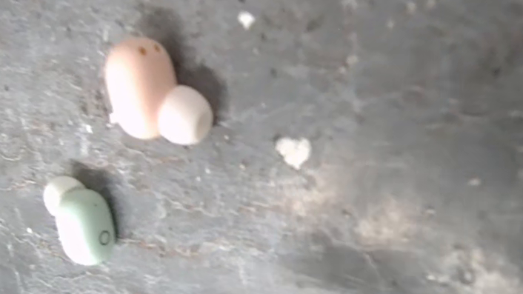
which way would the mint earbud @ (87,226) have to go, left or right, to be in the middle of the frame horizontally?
right

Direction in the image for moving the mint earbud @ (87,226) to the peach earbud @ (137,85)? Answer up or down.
up

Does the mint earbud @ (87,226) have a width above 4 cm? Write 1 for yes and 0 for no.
0

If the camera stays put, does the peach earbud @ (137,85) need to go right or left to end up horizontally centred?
right

